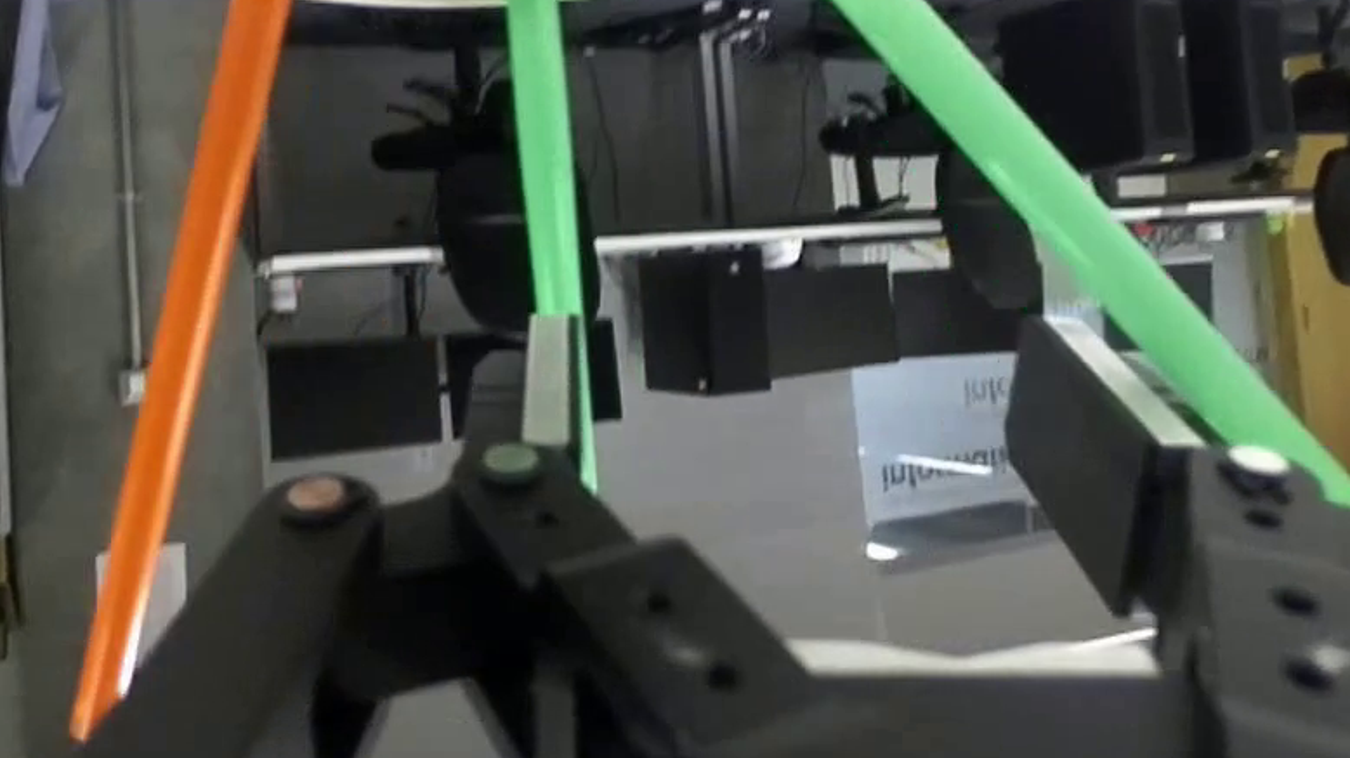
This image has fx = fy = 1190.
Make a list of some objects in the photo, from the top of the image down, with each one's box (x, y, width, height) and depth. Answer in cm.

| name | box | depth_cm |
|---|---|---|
| black office chair | [370, 82, 230, 253] | 309.4 |
| black office chair | [819, 82, 224, 230] | 359.9 |
| black computer tower | [635, 248, 137, 147] | 364.6 |
| black monitor | [763, 264, 138, 114] | 392.9 |
| black monitor | [265, 338, 179, 123] | 352.3 |

